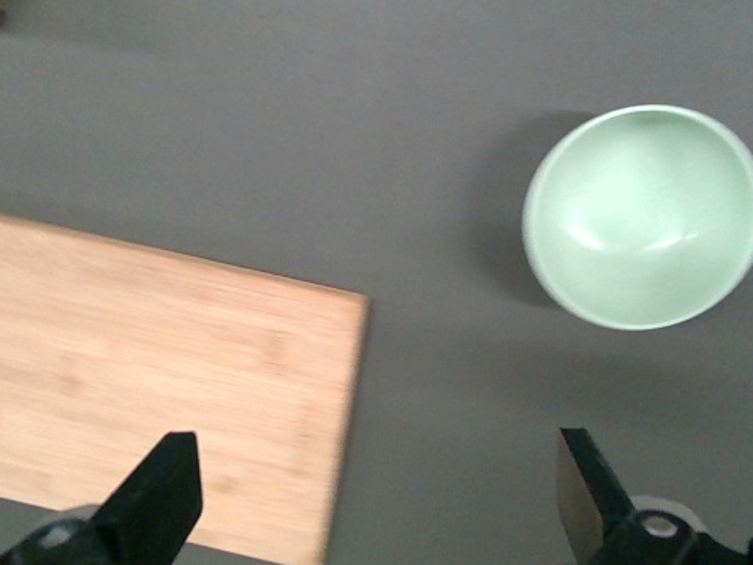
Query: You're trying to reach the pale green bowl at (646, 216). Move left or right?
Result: right
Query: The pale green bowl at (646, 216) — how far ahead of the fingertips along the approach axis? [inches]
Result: 9.5 inches
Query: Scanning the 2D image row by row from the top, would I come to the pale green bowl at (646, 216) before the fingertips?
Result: yes
